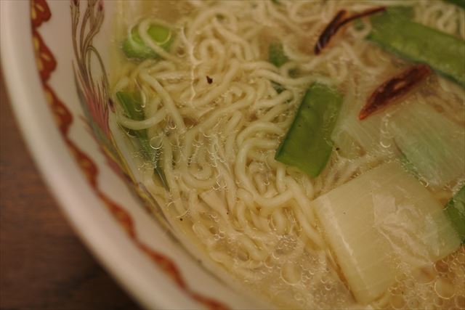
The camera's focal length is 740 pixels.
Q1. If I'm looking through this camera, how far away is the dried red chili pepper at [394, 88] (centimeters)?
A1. The dried red chili pepper at [394, 88] sits about 22.0 cm away.

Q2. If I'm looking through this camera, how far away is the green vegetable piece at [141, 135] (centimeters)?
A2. The green vegetable piece at [141, 135] sits about 19.8 cm away.

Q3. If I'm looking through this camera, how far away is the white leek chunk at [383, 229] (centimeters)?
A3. The white leek chunk at [383, 229] sits about 19.7 cm away.

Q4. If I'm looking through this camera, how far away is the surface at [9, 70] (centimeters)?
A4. The surface at [9, 70] sits about 15.5 cm away.

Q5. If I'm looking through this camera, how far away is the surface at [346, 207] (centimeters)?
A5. The surface at [346, 207] sits about 19.7 cm away.

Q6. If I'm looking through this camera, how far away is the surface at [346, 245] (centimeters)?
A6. The surface at [346, 245] sits about 19.3 cm away.

